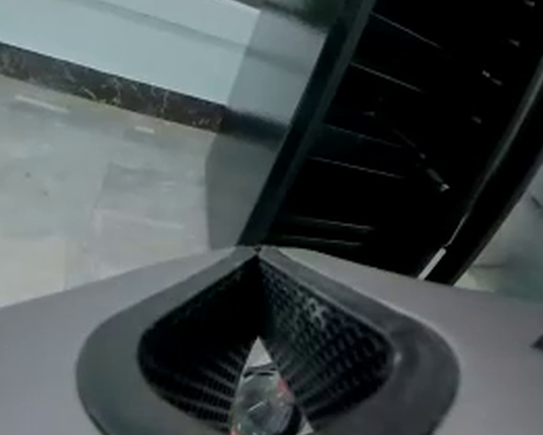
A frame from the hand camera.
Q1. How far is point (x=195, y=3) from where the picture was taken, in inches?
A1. Roughly 25.6 in.

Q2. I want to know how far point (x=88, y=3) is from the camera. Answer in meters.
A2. Roughly 0.593 m.

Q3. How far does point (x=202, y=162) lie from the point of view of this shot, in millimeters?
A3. Roughly 786 mm.

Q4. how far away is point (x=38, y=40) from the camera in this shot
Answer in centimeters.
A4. Roughly 62.8 cm.

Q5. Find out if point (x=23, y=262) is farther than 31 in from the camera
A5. No.

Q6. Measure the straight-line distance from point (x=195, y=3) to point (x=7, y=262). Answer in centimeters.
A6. Roughly 70.3 cm.

